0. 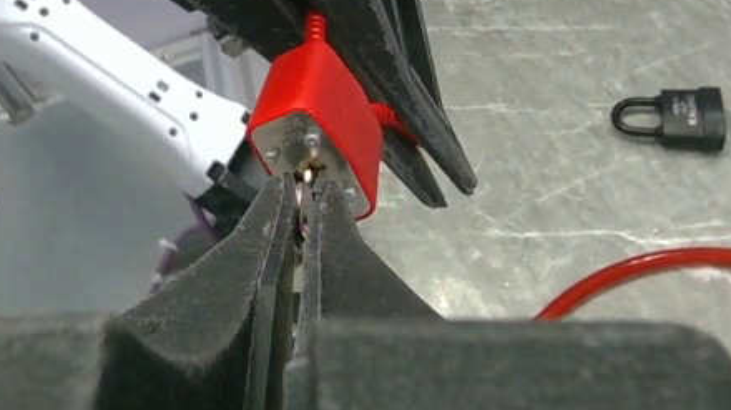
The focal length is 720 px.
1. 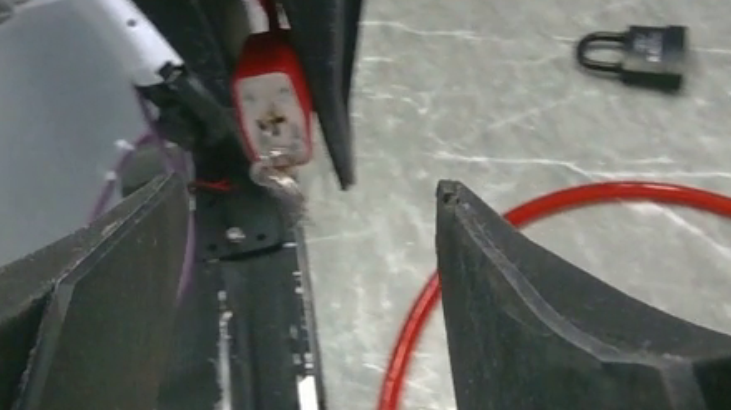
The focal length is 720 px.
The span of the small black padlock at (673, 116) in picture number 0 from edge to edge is 5 cm.
